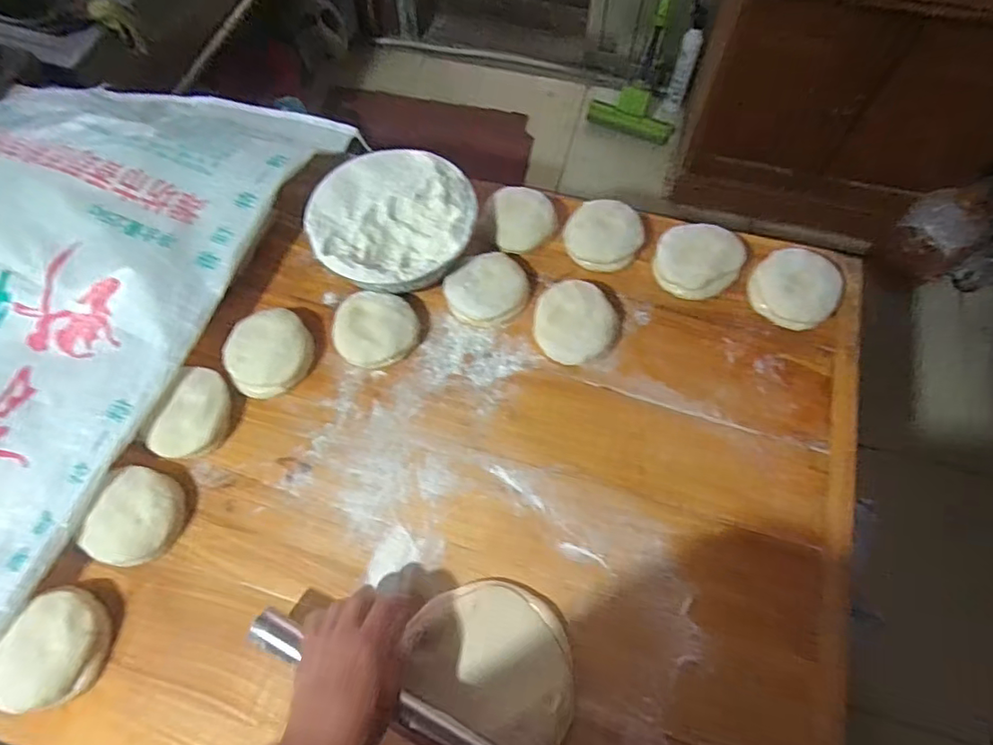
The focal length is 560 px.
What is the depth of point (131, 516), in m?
0.54
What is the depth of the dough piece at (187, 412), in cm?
61.2
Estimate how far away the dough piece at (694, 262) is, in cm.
67.3
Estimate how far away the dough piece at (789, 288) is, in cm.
65.9
